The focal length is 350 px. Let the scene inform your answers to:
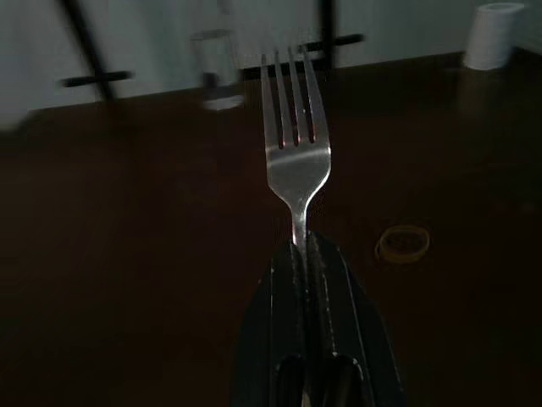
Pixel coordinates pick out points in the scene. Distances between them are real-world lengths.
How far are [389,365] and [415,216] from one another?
0.271m

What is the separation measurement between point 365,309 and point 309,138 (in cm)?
7.2

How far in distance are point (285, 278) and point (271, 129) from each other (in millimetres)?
67

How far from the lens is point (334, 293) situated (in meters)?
0.078

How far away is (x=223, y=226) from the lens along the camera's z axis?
333mm

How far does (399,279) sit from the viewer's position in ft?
0.850

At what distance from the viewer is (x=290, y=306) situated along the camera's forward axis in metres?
0.077

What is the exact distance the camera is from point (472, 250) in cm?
27.6

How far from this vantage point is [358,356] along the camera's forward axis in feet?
0.222

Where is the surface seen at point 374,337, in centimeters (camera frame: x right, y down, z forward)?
(2.1, 2.8, 7.2)

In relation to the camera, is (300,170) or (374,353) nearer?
(374,353)

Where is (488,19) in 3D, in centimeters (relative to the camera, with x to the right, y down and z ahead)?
(36.3, -31.1, 58.8)

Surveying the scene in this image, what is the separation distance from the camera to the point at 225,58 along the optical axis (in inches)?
21.54

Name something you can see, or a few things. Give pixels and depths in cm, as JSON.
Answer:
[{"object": "fork", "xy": [295, 156], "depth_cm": 12.5}]

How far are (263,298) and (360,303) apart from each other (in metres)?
0.022

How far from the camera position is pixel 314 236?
98mm

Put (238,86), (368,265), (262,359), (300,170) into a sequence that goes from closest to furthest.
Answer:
1. (262,359)
2. (300,170)
3. (368,265)
4. (238,86)

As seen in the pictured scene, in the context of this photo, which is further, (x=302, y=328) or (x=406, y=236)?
(x=406, y=236)
